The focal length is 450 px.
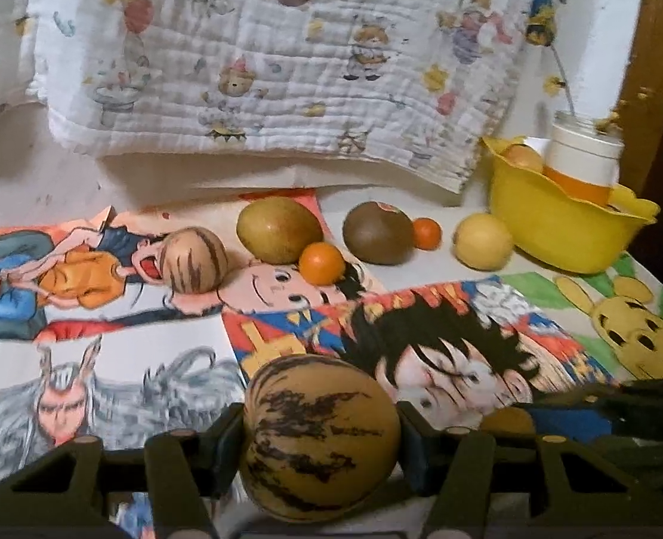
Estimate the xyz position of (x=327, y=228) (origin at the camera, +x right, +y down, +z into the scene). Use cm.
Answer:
(-0.3, -4.0, 42.9)

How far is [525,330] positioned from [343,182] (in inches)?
9.16

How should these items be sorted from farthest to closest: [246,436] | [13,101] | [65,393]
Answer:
1. [13,101]
2. [65,393]
3. [246,436]

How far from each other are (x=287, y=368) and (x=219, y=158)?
0.288m

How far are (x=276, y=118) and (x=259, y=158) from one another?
4.1 cm

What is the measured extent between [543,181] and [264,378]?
360 mm

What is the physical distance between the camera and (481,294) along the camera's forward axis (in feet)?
1.249

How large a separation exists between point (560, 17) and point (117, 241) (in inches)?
22.85

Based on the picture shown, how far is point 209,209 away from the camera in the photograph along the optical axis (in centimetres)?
40.3

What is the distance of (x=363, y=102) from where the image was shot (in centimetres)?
39.3

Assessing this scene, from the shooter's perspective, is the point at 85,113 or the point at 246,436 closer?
the point at 246,436

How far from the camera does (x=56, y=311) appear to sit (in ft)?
0.888

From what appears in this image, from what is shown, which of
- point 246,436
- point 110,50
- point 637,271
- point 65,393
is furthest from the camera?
point 637,271

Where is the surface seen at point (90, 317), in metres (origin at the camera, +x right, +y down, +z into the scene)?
(-0.167, 0.031, 0.272)

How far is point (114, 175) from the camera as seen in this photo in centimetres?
33.2

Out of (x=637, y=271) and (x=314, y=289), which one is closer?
(x=314, y=289)

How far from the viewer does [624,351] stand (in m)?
0.343

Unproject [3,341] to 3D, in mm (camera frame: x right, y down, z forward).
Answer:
(-215, 43, 228)

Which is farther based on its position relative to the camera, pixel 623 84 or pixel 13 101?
pixel 623 84

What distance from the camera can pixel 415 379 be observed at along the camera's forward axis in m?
0.276

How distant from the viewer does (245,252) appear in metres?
0.377

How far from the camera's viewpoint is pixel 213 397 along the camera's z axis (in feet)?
0.775

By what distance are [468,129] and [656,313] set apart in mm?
302
